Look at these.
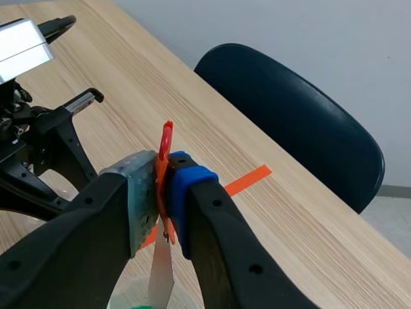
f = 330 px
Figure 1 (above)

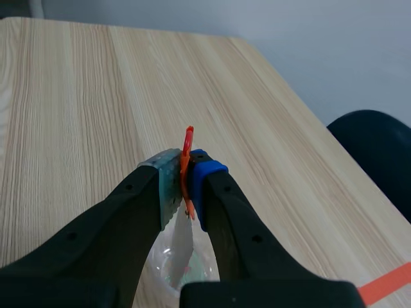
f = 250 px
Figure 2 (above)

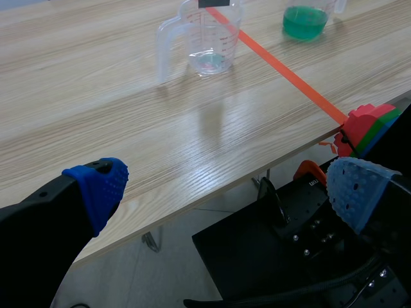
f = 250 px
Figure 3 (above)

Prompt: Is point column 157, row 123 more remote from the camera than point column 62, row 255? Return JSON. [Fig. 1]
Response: {"estimate": true}

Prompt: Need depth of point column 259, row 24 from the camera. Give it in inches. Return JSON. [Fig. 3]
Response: {"estimate_in": 19.2}

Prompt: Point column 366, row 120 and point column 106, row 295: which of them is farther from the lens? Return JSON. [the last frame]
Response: {"estimate": "point column 106, row 295"}

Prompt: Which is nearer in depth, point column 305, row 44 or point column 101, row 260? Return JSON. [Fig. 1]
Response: {"estimate": "point column 101, row 260"}

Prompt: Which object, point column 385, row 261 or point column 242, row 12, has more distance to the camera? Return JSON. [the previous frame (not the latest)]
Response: {"estimate": "point column 242, row 12"}

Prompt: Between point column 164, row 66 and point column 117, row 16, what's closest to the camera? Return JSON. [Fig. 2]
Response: {"estimate": "point column 164, row 66"}

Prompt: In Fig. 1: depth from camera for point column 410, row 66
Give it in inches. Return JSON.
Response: {"estimate_in": 42.4}

